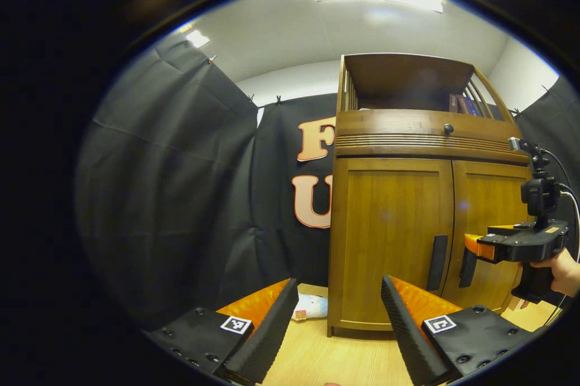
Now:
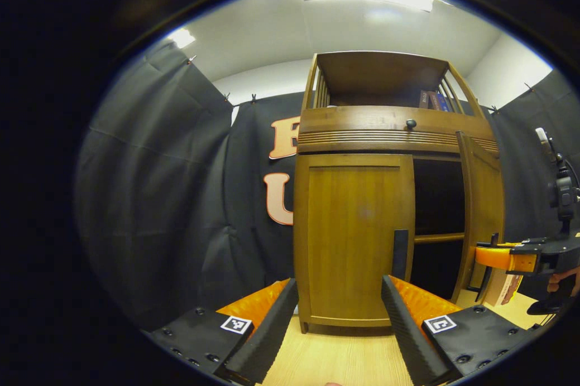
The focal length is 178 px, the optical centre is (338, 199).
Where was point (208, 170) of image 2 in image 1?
[235, 171]
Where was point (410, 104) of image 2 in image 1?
[439, 107]
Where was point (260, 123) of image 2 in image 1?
[287, 125]
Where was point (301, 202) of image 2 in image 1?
[340, 206]
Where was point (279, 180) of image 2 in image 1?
[308, 182]
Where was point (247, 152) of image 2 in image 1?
[274, 153]
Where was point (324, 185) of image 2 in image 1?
[364, 189]
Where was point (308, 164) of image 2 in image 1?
[347, 168]
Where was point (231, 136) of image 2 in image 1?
[258, 137]
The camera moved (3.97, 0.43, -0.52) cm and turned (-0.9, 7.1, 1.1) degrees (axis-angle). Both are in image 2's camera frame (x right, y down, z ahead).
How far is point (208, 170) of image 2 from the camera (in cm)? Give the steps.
Match in image 1: (235, 171)
Lens distortion: too large to triangulate
Estimated depth ≈ 78.9 cm
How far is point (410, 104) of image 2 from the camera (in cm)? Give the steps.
Match in image 1: (439, 107)
Lens distortion: too large to triangulate
Estimated depth ≈ 80.3 cm
